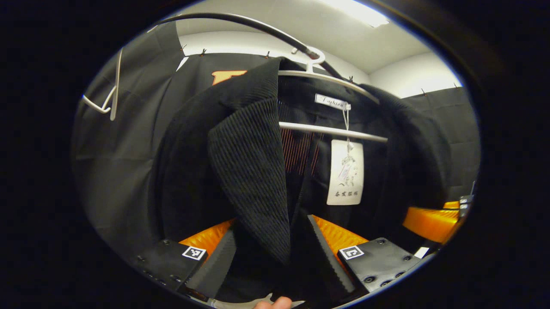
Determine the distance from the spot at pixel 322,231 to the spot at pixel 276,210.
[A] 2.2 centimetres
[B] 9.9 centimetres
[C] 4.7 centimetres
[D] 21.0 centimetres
[C] 4.7 centimetres
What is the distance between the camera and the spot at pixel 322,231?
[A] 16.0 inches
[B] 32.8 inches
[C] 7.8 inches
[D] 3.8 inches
[D] 3.8 inches
